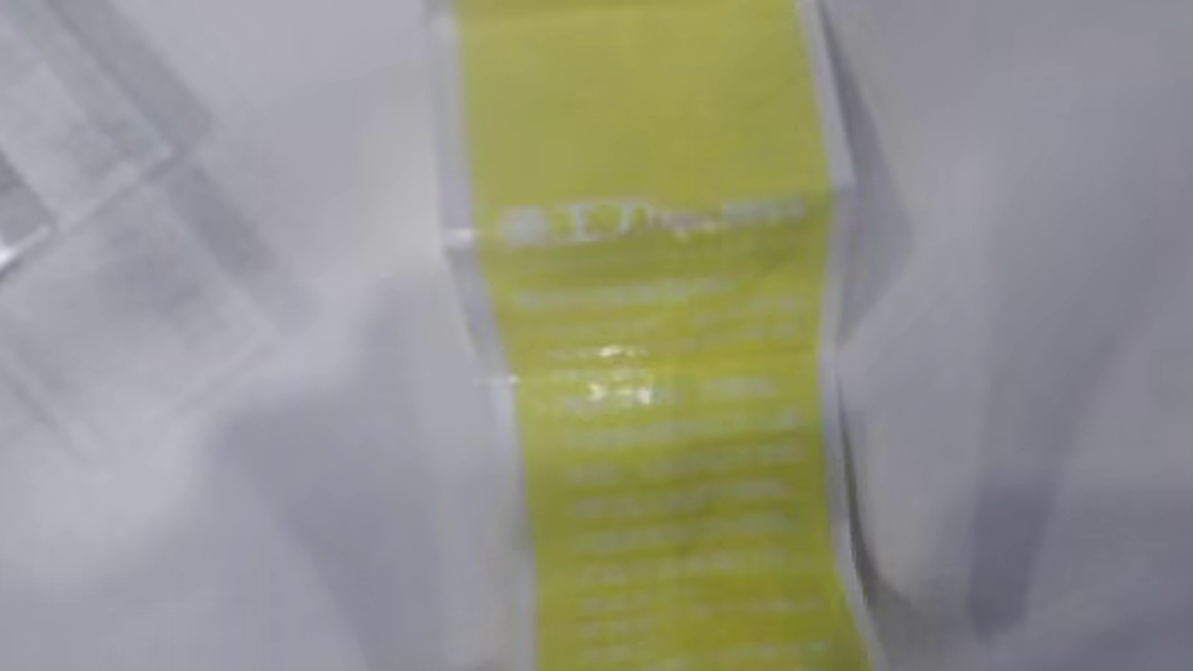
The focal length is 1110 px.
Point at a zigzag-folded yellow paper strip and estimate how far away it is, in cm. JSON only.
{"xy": [677, 512], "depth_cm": 12.3}
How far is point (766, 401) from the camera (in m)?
0.122
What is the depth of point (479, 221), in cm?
10.5
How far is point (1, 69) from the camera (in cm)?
10.6
